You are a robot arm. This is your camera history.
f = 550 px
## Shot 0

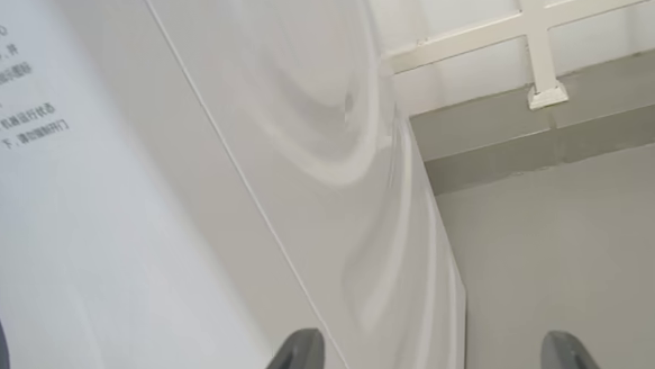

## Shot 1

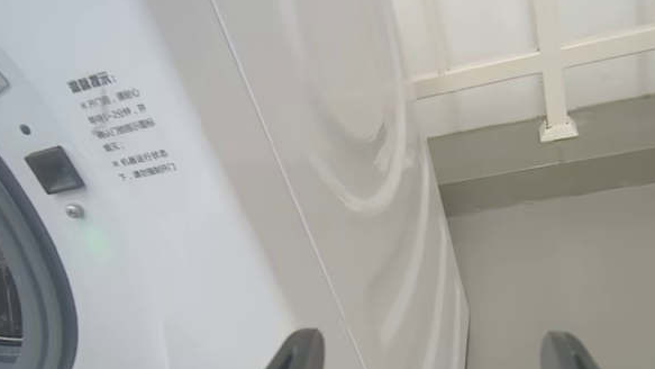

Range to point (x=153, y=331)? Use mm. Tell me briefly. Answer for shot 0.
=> Estimated at 257 mm.
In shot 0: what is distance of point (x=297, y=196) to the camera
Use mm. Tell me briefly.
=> Estimated at 316 mm.
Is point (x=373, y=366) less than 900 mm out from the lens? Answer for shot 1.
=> yes
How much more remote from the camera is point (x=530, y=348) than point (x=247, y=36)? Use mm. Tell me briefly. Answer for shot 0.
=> Approximately 308 mm.
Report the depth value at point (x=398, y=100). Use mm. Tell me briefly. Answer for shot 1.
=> Maybe 587 mm.
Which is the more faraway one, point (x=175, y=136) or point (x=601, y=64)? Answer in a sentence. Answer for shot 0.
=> Point (x=601, y=64), it's more distant.
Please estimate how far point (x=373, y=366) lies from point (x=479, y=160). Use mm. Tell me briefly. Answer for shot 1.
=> About 832 mm, straight-line.
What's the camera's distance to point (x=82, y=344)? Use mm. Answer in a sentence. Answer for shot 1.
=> The depth is 368 mm.
